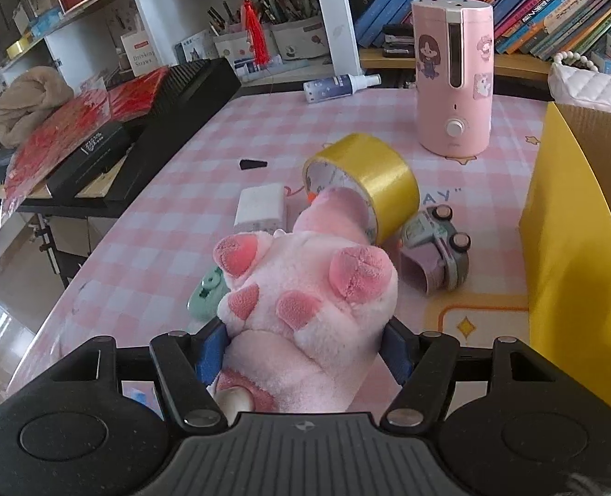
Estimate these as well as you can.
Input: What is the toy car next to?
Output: The toy car is next to the roll of gold tape.
Input: Find the depth of the surface at column 348, row 149. (Unit: cm) Roughly is fine. Write numbers in words.
Output: Twenty-four centimetres
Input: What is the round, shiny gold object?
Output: It is a roll of tape.
Input: Of the surface at column 414, row 86 and the pink plush toy @ column 311, row 295, which lies nearer to the camera?
Output: The pink plush toy @ column 311, row 295
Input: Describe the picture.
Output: A black gripper holds a pink plush toy over a desk with a pink checked cover, with tape, a toy car, a yellow box and books around it.
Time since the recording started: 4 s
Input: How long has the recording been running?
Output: 4 seconds.
